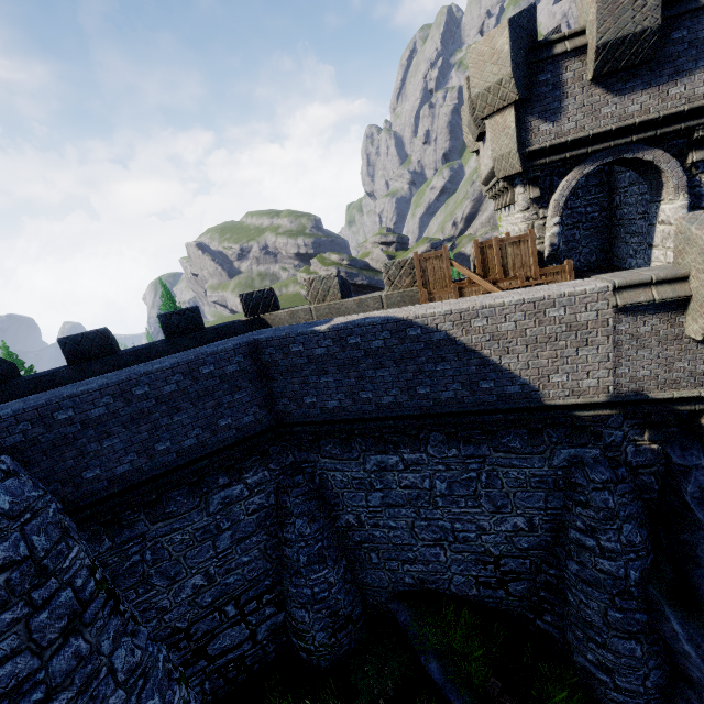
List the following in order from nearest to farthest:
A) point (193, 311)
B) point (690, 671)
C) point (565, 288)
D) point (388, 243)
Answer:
1. point (565, 288)
2. point (690, 671)
3. point (193, 311)
4. point (388, 243)

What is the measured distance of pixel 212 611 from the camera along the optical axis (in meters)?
10.5

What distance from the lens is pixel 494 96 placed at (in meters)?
9.89

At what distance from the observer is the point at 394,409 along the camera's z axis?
908cm

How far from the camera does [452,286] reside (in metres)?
11.0

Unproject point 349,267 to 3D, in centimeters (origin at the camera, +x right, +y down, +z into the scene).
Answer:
(-52, -1581, 6612)

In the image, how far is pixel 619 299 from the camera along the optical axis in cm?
702

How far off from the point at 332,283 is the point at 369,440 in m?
5.89

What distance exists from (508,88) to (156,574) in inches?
639

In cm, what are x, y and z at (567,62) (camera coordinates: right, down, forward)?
(568, -766, 930)

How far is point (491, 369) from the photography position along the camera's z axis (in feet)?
26.7

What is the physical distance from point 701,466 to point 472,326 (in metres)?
5.72

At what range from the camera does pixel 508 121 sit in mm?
9984

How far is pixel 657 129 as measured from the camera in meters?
9.37

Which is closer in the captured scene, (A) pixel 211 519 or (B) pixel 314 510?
(A) pixel 211 519

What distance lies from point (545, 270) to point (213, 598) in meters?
13.9

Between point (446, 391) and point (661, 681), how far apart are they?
8.55 metres

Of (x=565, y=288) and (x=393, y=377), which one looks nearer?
(x=565, y=288)

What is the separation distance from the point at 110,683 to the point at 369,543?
22.9 feet

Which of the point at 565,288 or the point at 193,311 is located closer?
the point at 565,288

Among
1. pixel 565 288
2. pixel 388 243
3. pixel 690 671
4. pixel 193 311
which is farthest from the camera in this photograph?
pixel 388 243

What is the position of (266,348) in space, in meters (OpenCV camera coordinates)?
(-2.29, -0.10, 9.45)

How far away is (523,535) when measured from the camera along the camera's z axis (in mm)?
9859
